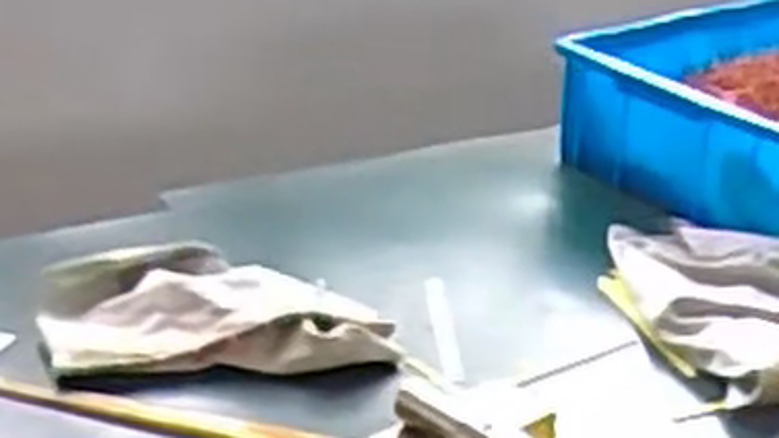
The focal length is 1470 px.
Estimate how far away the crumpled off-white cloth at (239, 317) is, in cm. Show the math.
Edge pixels: (36, 326), (393, 322)
True size ≈ 18.0 cm
Size in the image = √((393 - 36)² + (326 - 322)²) = 357 px
Distance = focal length × true size / size in the image = 1470 × 18.0 / 357 = 74.1 cm
